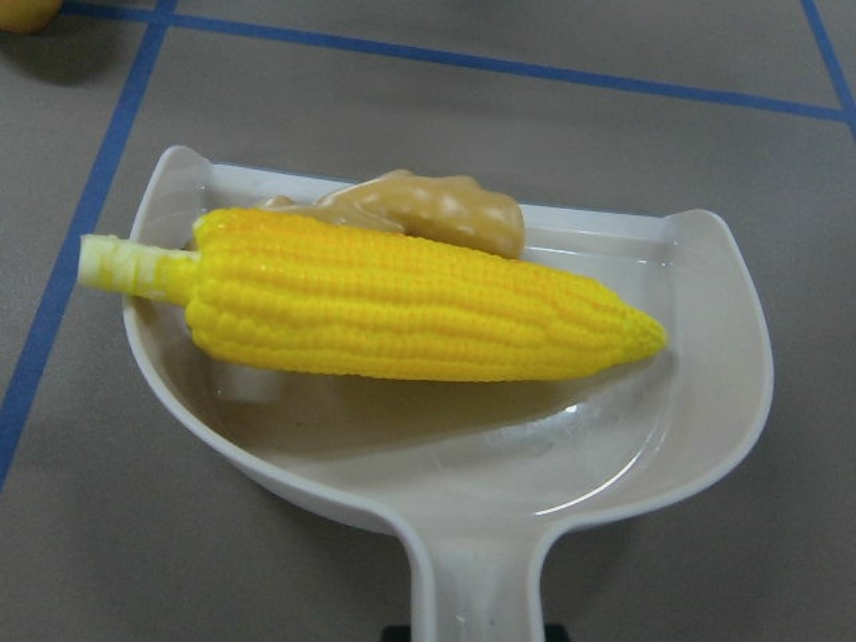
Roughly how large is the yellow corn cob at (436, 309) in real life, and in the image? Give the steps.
Actual size ≈ 20.9 cm
Edge pixels: (79, 267), (665, 337)
Apparent size = √((665 - 79)² + (337 - 267)²) = 590 px
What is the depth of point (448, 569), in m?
0.151
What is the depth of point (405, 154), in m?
0.304
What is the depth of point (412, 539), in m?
0.152
